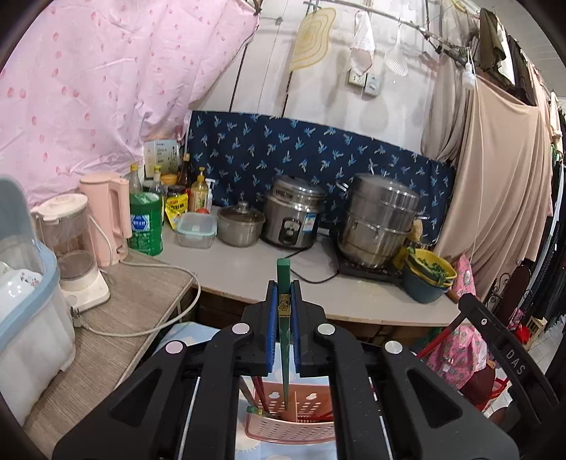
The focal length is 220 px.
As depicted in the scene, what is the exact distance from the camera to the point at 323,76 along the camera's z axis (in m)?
0.94

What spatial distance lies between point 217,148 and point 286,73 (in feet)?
1.81

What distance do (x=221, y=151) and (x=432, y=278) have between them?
110.1 centimetres

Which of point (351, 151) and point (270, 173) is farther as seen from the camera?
point (270, 173)

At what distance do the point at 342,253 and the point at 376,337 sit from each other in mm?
390

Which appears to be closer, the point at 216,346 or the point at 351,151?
the point at 216,346

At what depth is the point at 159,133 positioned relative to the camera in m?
0.81

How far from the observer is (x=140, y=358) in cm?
31.0

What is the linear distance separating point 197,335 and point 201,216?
512mm

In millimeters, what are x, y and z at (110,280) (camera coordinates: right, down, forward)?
(-454, 133, 422)

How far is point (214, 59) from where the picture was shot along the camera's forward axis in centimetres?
78.1

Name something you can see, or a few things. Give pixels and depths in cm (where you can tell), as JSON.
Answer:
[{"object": "rice cooker", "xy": [293, 215], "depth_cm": 81.1}, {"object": "blender", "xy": [71, 254]}, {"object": "pink kettle", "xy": [106, 219], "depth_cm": 42.1}, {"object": "dish box", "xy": [21, 311]}, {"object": "pink perforated utensil basket", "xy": [290, 429]}, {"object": "green chopstick", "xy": [283, 279], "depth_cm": 11.4}]

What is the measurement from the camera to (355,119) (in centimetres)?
101.0

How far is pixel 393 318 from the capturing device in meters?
0.59

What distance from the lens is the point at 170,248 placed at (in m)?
0.69

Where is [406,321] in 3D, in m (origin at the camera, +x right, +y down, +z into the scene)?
(0.400, 0.301, 0.585)

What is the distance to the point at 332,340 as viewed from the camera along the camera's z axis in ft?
0.23

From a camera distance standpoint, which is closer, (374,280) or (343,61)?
(374,280)
